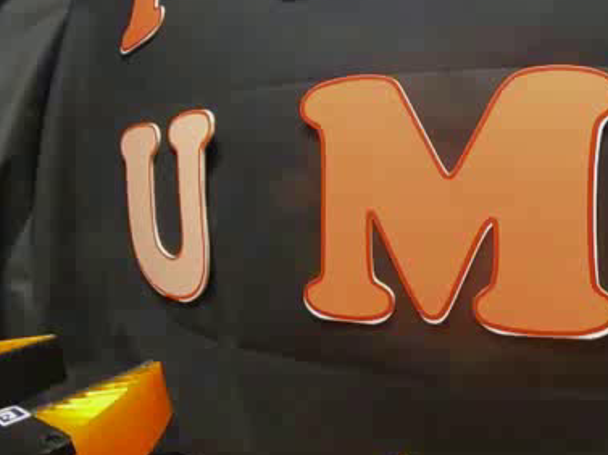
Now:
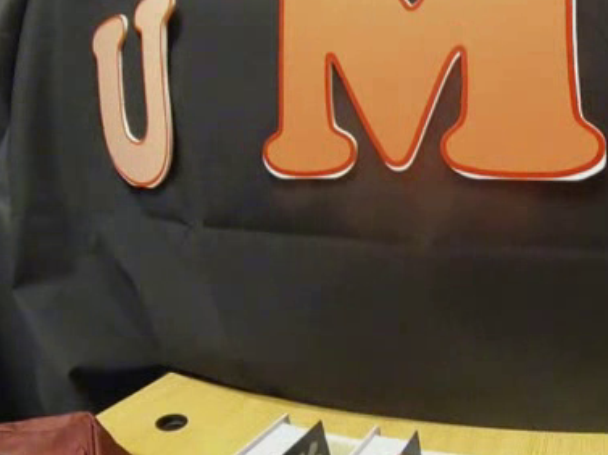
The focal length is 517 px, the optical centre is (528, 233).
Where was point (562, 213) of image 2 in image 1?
[576, 361]
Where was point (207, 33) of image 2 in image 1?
[242, 157]
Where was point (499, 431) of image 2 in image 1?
out of view
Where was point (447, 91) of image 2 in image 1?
[479, 257]
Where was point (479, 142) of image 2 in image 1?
[507, 304]
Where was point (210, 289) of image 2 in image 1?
[240, 400]
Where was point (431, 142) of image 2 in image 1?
[464, 302]
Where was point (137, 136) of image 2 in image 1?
[171, 251]
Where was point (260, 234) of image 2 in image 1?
[296, 360]
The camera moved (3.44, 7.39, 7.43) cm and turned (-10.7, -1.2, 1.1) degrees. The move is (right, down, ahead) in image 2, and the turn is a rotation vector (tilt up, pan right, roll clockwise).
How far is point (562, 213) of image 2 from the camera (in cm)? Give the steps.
Match in image 1: (576, 361)
Lens distortion: too large to triangulate
Depth by eye ≈ 47.5 cm
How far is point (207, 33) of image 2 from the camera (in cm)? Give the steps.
Match in image 1: (242, 157)
Lens distortion: too large to triangulate
Depth by eye ≈ 47.8 cm
